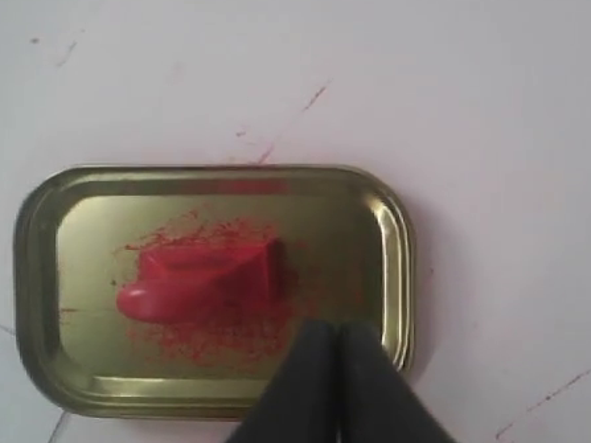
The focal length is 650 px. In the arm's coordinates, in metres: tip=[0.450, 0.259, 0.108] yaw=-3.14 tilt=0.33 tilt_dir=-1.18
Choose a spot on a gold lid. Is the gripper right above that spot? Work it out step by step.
Gold lid: pixel (353, 222)
Where the gripper would land: (360, 306)
Error right in the picture ≈ -0.003 m
Error up in the picture ≈ 0.028 m
Picture right, in the arm's axes = (cos(yaw), sin(yaw)) = (cos(-3.14), sin(-3.14)) = (-1.000, -0.002)
Picture up, in the arm's axes = (-sin(yaw), cos(yaw)) = (0.002, -1.000)
Move = error right × picture right + error up × picture up = -0.003 × (-1.000, -0.002) + 0.028 × (0.002, -1.000) = (0.003, -0.028) m
Target = tip + move = (0.450, 0.259) + (0.003, -0.028) = (0.453, 0.231) m
Distance to move = √(0.003² + (-0.028)²) = 0.028 m
Lined up (within 0.02 m)? 0.028 ≥ 0.02, so no
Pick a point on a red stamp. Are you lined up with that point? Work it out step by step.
Red stamp: pixel (201, 279)
Where the gripper would land: (360, 306)
Error right in the picture ≈ -0.054 m
Error up in the picture ≈ 0.007 m
Picture right, in the arm's axes = (cos(yaw), sin(yaw)) = (cos(-3.14), sin(-3.14)) = (-1.000, -0.002)
Picture up, in the arm's axes = (-sin(yaw), cos(yaw)) = (0.002, -1.000)
Move = error right × picture right + error up × picture up = -0.054 × (-1.000, -0.002) + 0.007 × (0.002, -1.000) = (0.054, -0.007) m
Target = tip + move = (0.450, 0.259) + (0.054, -0.007) = (0.504, 0.252) m
Distance to move = √(0.054² + (-0.007)²) = 0.054 m
Lined up (within 0.02 m)? 0.054 ≥ 0.02, so no
